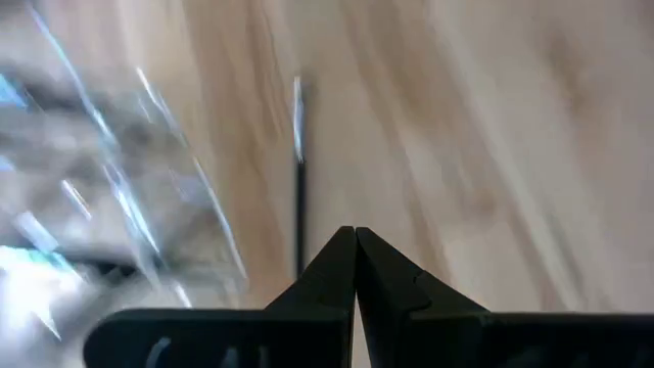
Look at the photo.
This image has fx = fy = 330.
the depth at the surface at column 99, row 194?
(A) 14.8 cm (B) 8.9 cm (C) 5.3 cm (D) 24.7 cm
(D) 24.7 cm

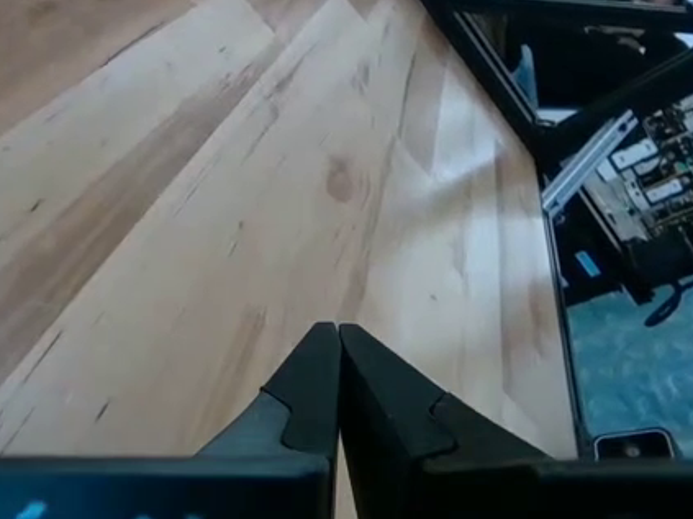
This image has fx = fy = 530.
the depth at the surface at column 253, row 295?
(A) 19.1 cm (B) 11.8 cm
(A) 19.1 cm

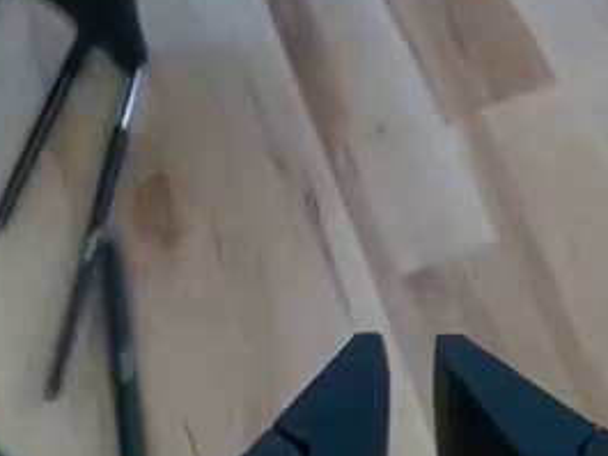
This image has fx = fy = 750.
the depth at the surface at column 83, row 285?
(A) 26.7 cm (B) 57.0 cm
(A) 26.7 cm

